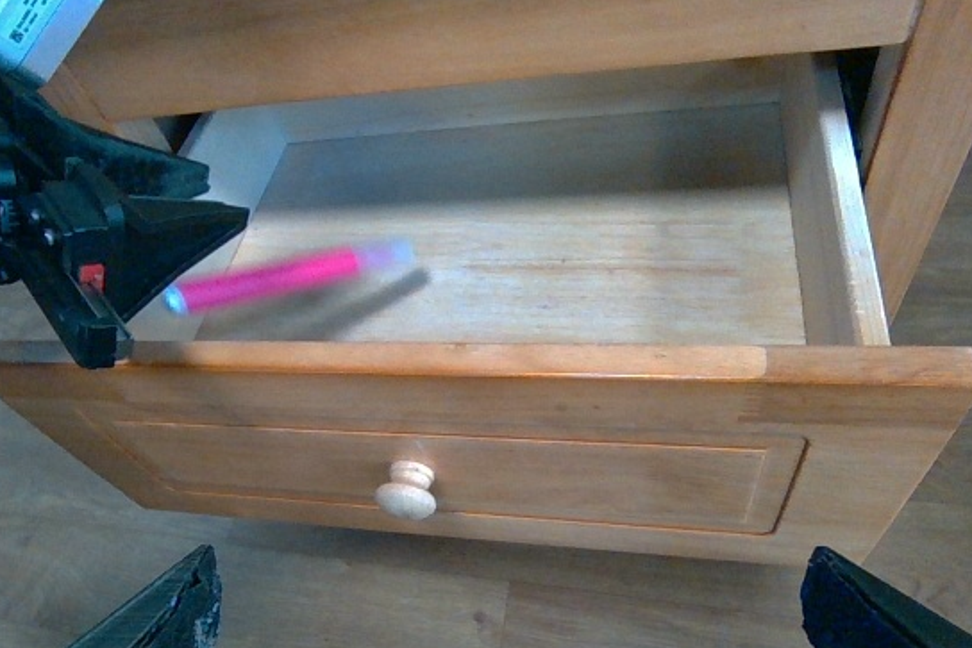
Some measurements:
gripper opening for the drawer knob: 2.0 cm.
further back: the drawer knob or the pink marker: The pink marker.
dist the pink marker at <317, 270> to the drawer knob at <404, 498>: 16.4 cm.
